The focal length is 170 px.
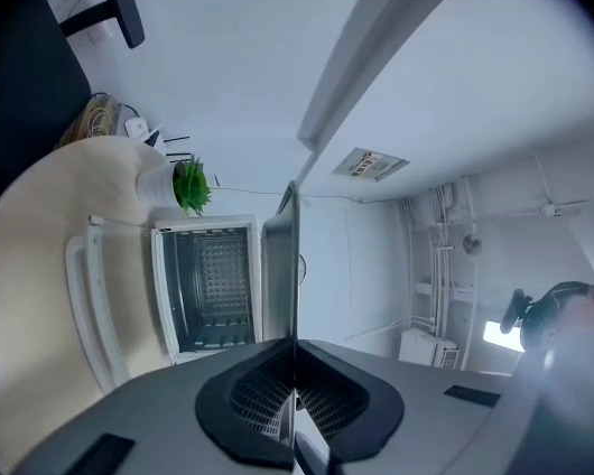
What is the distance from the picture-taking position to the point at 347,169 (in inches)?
58.18

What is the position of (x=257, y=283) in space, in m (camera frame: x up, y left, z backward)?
(-0.110, 0.094, -0.384)

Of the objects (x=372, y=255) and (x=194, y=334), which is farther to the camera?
(x=372, y=255)

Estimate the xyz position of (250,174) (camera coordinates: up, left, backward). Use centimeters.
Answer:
(57.6, 41.6, -146.4)

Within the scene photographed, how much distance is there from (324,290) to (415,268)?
139.0cm

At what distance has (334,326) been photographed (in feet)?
6.085

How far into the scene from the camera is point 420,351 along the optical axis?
1.558m

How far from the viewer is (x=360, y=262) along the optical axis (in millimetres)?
2043

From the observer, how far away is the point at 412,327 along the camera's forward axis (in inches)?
77.50

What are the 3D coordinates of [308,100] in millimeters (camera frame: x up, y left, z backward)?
(806, -70, -854)

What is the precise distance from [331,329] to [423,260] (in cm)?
154.6

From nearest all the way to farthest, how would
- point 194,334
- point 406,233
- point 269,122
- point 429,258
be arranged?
point 194,334
point 269,122
point 429,258
point 406,233

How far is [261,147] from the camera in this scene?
1.164m

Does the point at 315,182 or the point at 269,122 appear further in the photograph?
the point at 315,182

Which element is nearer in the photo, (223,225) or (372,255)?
(223,225)

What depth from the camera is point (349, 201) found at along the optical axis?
6.911 ft

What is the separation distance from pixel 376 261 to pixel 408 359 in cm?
143.3

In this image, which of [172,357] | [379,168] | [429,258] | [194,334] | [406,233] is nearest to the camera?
[172,357]

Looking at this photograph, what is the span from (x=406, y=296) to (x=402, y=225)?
1.032m

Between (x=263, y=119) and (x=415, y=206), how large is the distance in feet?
7.035

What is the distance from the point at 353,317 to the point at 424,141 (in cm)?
195.4

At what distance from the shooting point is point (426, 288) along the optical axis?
6.253ft

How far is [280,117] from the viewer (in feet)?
3.208
